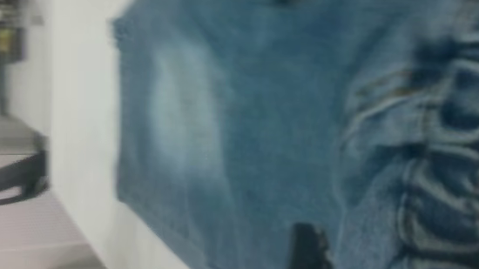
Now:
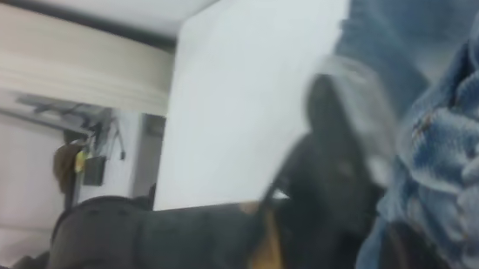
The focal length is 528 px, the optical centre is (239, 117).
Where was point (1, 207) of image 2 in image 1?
out of view
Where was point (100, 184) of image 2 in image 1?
[23, 58]
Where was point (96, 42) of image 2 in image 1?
out of view
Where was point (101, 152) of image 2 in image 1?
[17, 24]
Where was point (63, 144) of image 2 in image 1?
out of view
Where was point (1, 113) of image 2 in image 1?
out of view
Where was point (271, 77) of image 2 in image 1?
out of view
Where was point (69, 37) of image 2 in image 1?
out of view
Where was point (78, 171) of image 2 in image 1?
[2, 50]
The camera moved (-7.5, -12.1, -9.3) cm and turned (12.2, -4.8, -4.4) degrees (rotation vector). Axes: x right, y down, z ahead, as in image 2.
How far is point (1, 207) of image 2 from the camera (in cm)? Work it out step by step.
Match in image 1: out of view, so can't triangulate
Depth ≈ 286.1 cm
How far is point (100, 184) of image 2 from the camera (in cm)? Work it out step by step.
Match in image 1: (23, 58)
Lens distortion: small
Without the rotation = (23, 58) rotated by (-12.2, 4.8, 4.4) degrees = (75, 157)
Shift in y = 157 − 184 = -27 px
Pixels from centre = 157 − 117 = 40 px
Depth = (focal length × move down − pixels from centre × move ahead) ÷ shift = (528 × (-12.1) − 40 × (-9.3)) ÷ (-27) = (-6388.8 − (-372)) ÷ (-27) = -6016.8 ÷ (-27) = 222.8 cm
